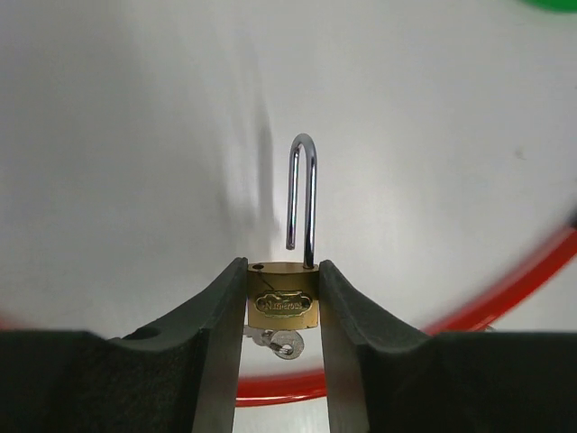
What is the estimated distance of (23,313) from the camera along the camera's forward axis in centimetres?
15.7

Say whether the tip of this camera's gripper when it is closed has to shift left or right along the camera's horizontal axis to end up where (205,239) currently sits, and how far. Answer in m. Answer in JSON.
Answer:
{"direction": "left", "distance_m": 0.039}

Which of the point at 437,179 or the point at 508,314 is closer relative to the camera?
the point at 437,179

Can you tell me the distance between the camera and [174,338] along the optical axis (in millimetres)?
68

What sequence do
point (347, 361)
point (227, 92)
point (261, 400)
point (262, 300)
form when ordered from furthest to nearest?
point (261, 400)
point (227, 92)
point (262, 300)
point (347, 361)

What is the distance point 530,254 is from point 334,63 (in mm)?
191

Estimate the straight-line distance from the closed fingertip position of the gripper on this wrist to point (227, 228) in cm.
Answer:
4.1

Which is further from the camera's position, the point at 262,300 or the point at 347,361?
the point at 262,300

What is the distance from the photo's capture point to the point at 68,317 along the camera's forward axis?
162mm

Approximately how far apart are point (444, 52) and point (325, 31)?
0.071m

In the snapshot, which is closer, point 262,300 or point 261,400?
point 262,300

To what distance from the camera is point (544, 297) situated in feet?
0.838

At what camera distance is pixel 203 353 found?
0.070m

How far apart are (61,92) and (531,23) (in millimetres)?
252

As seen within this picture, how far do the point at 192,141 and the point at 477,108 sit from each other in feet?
0.537

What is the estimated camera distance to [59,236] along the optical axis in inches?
6.08

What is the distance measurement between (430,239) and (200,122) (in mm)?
149

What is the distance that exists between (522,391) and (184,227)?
157mm

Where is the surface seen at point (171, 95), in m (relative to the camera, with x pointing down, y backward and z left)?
(-0.057, -0.156, 0.053)

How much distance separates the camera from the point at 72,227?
0.155 metres

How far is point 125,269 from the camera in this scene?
0.544 feet

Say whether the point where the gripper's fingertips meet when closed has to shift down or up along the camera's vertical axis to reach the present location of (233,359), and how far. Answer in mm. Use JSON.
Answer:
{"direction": "down", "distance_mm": 24}

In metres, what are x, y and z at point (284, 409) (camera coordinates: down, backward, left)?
(0.113, -0.209, 0.004)

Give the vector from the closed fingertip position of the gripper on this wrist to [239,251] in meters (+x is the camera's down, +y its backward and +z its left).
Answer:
(-0.003, -0.031, 0.023)

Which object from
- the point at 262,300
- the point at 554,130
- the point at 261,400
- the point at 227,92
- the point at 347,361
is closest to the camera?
the point at 347,361

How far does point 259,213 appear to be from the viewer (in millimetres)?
179

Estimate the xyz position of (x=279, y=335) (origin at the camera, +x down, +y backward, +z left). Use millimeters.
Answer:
(50, -154, 5)
